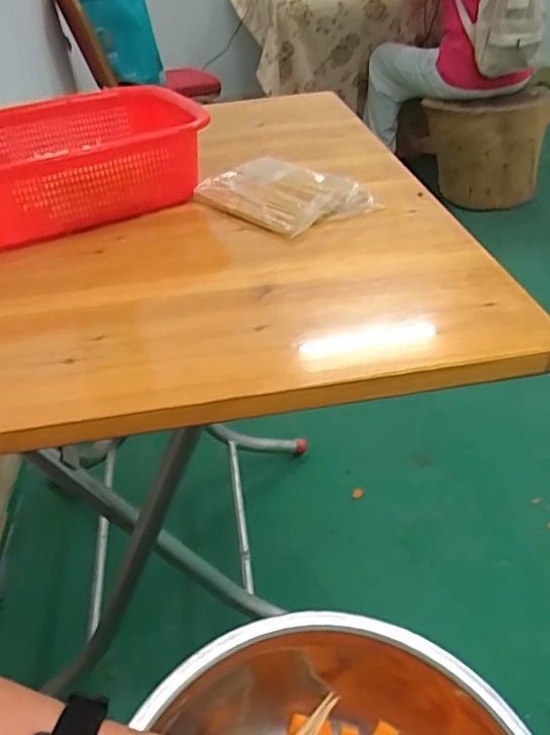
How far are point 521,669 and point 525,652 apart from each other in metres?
0.030

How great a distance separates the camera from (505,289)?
0.436 metres

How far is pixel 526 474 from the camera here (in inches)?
46.23

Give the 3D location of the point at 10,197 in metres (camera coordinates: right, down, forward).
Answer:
(-0.250, -0.160, 0.536)

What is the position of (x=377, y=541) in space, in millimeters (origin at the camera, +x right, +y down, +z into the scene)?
(200, 338, 1102)

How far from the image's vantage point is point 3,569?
1124mm

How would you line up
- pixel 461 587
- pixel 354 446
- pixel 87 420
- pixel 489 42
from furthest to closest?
pixel 489 42
pixel 354 446
pixel 461 587
pixel 87 420

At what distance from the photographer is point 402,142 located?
104.00 inches

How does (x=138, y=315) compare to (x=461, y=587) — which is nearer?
(x=138, y=315)

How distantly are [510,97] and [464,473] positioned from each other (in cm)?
148.7

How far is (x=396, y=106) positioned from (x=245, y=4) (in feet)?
2.834

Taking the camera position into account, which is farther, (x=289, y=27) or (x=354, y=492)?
(x=289, y=27)

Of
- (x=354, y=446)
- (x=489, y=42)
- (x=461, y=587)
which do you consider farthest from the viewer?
(x=489, y=42)

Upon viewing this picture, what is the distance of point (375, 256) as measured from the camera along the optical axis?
0.494 metres

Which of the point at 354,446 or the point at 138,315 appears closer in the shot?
the point at 138,315

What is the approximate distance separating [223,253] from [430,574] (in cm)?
78.4

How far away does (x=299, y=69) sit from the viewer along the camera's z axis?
2149mm

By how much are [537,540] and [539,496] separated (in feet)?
0.332

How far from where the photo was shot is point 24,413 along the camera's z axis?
0.366 meters

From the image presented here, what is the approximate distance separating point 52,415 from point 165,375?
0.077m

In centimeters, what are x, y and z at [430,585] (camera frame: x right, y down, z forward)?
(28.2, 39.5, 102.7)

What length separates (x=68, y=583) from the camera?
109.7cm

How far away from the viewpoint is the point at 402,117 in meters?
2.411
